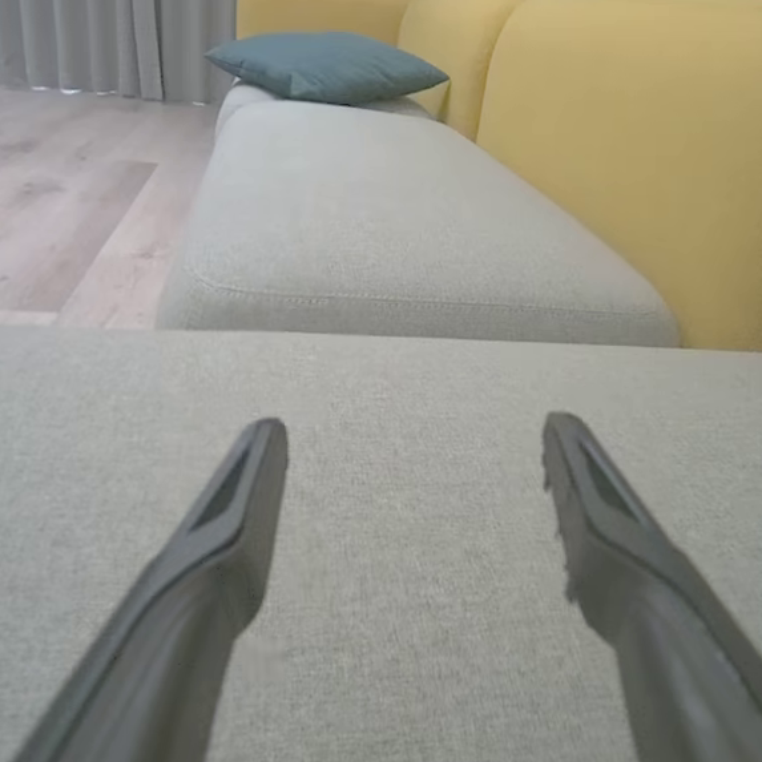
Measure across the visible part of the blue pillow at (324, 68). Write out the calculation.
Physical span ≈ 56.7 cm
Edge pixels: (222, 68), (436, 68)
Span in the image = 436 - 222 = 214 px
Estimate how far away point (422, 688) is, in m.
0.223
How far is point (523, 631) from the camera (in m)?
0.247
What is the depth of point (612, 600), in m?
0.079
